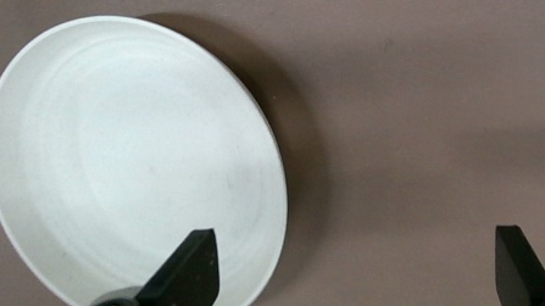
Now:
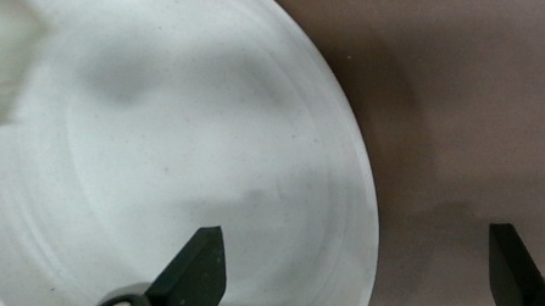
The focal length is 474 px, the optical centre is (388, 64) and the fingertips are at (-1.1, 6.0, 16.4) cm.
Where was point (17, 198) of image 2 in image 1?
[40, 190]
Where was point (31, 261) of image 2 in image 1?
[48, 234]
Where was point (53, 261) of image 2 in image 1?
[65, 234]
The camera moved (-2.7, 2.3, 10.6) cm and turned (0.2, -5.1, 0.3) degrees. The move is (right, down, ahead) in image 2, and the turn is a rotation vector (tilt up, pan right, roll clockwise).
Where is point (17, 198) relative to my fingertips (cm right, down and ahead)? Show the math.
In image 1: (40, 190)
Lens distortion: small
Corrected for the turn = (40, 190) rotated by (-0.2, 5.1, -0.3) degrees = (101, 186)
Shift in x = 101 - 17 = 84 px
Pixels from centre = 101 - 388 = -287 px
Depth = (focal length × move right - pixels from centre × move ahead) / shift = (474 × (-2.7) - (-287) × 10.6) / 84 = (-1279.8 - (-3042.2)) / 84 = 1762.4 / 84 = 21.0 cm
Right of the camera ≈ -16.6 cm
Down from the camera ≈ 6.0 cm
Offset = (right, down, depth) - fingertips = (-16.6, 6.0, 21.0) - (-1.1, 6.0, 16.4) = (-15.5, 0.0, 4.6) cm
Would the fingertips close on that exact spot? no
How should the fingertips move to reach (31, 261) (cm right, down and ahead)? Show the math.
In image 1: (48, 234)
Lens distortion: small
Corrected for the turn = (48, 234) rotated by (-0.2, 5.1, -0.3) degrees = (109, 228)
Shift in x = 109 - 31 = 78 px
Pixels from centre = 109 - 388 = -279 px
Depth = (focal length × move right - pixels from centre × move ahead) / shift = (474 × (-2.7) - (-279) × 10.6) / 78 = (-1279.8 - (-2957.4)) / 78 = 1677.6 / 78 = 21.5 cm
Right of the camera ≈ -16.4 cm
Down from the camera ≈ 9.1 cm
Offset = (right, down, depth) - fingertips = (-16.4, 9.1, 21.5) - (-1.1, 6.0, 16.4) = (-15.3, 3.1, 5.1) cm
Would the fingertips close on that exact spot? no
